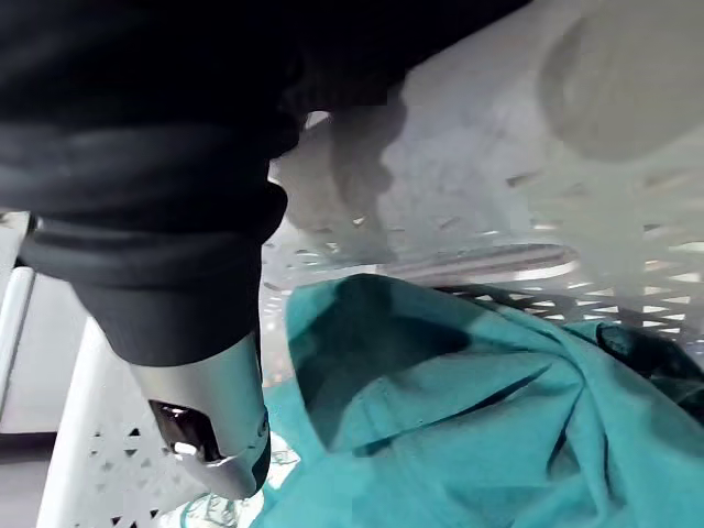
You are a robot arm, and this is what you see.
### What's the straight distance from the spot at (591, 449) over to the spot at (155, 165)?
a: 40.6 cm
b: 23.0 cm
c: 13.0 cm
c: 13.0 cm

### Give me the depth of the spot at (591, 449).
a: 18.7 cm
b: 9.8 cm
b: 9.8 cm

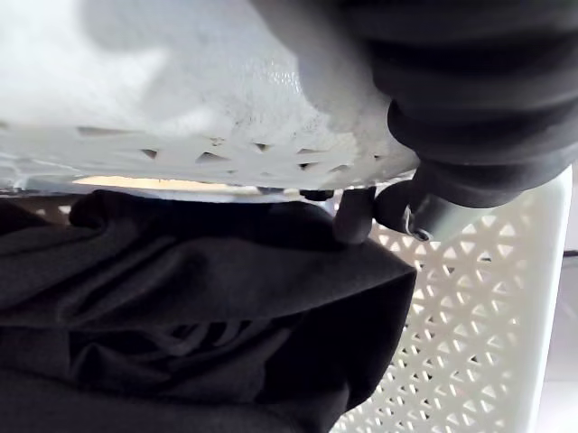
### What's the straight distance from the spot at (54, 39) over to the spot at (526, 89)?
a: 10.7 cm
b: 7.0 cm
b: 7.0 cm

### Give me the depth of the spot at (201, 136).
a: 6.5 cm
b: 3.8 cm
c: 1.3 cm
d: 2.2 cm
a: 6.5 cm

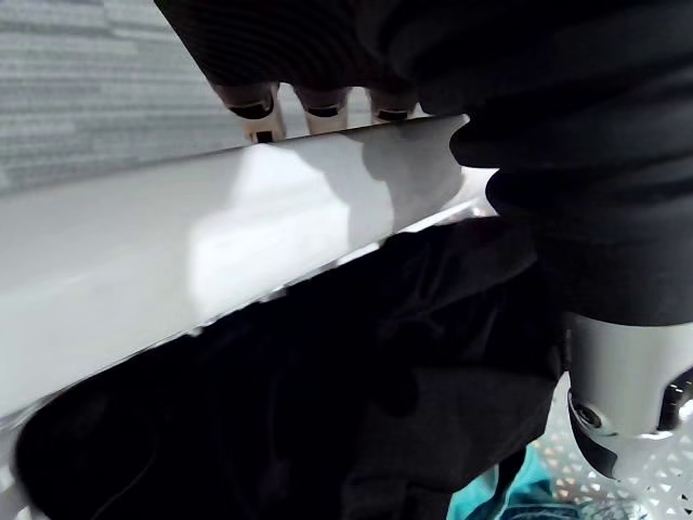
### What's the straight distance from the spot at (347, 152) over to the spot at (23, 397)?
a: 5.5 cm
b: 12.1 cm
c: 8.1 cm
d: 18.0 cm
c: 8.1 cm

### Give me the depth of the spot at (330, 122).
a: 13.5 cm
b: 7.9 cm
a: 13.5 cm

